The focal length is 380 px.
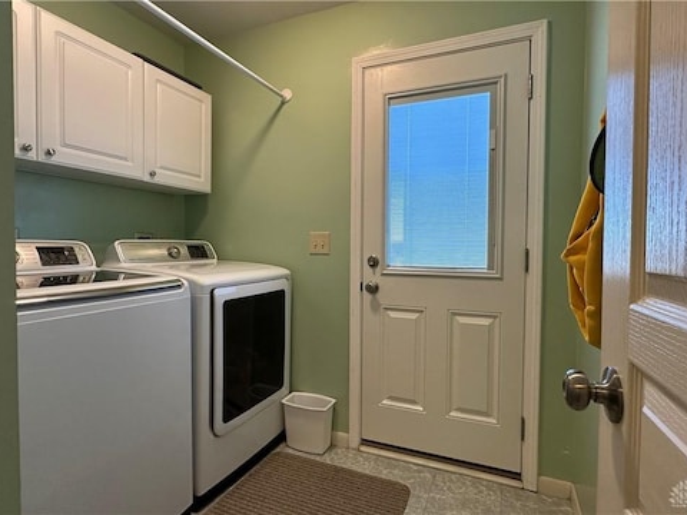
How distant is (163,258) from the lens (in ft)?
7.15

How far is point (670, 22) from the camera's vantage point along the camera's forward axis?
43 cm

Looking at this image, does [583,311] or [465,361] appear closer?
[583,311]

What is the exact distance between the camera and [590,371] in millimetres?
1297

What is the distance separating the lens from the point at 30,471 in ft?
3.46

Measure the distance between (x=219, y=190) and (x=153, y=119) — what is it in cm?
56

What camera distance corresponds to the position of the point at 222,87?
2389mm

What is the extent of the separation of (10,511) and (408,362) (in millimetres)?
1649

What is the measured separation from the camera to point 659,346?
43 centimetres

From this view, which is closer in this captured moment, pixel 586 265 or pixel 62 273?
pixel 586 265

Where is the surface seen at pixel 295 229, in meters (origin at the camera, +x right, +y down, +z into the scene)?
(-0.27, -0.16, 2.20)

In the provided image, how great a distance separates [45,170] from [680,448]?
2284 mm

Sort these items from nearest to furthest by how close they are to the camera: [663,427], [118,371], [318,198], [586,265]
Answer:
[663,427] < [586,265] < [118,371] < [318,198]

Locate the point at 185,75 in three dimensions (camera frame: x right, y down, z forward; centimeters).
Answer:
(-102, -119, 251)

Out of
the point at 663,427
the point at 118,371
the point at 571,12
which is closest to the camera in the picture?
the point at 663,427

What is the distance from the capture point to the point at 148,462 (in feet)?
4.55

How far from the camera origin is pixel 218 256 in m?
2.45

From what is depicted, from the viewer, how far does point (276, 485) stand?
1.75 metres

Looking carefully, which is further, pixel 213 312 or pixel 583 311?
pixel 213 312

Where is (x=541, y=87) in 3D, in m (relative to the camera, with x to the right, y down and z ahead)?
(0.87, -0.74, 1.62)

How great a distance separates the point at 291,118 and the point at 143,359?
4.86 feet

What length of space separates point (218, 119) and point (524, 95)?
1769 mm

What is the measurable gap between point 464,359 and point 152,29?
8.41 feet
